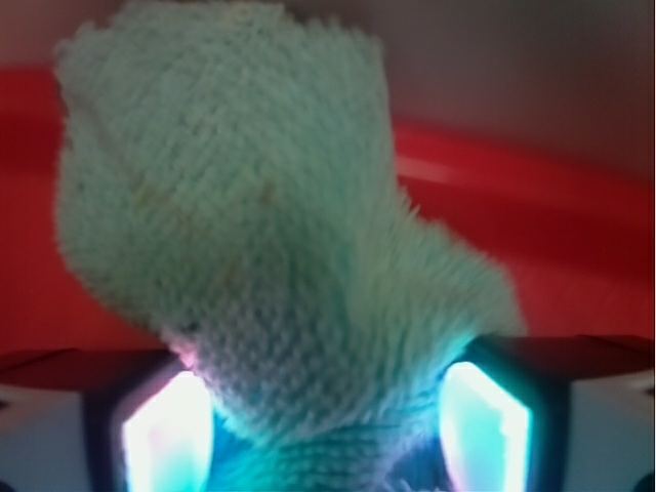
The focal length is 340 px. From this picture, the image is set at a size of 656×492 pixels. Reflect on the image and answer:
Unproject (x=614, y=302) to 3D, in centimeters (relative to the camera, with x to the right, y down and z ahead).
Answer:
(8.7, 1.5, 9.0)

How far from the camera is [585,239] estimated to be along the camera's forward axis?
0.088 m

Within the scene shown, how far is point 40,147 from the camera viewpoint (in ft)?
0.266

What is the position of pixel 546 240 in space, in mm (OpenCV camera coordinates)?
(63, -3, 88)

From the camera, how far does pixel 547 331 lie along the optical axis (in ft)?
0.294

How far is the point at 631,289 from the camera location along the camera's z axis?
0.089 metres

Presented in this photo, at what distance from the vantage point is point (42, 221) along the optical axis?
0.267 ft

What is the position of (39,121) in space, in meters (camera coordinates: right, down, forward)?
(-0.070, -0.033, 0.080)

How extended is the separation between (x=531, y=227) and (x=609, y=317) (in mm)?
37

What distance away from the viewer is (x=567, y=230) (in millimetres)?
88

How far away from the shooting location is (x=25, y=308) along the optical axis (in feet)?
0.265

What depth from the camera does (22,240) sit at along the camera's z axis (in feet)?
0.265

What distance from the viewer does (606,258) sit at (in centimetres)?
8.9
